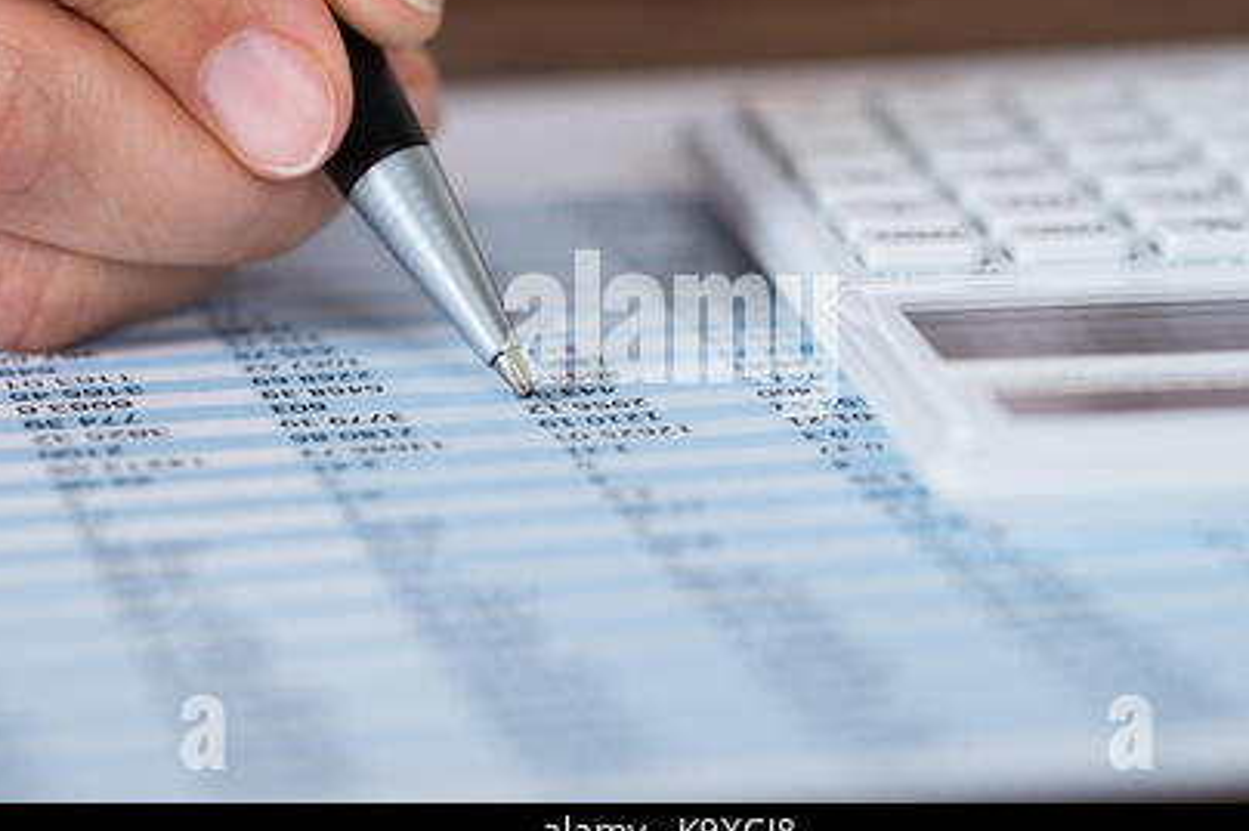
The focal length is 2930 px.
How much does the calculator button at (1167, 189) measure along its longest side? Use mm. 14
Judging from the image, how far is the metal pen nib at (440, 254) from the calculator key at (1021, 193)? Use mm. 64
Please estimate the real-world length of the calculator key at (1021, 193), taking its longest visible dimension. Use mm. 14
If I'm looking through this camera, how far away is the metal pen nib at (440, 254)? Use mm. 281
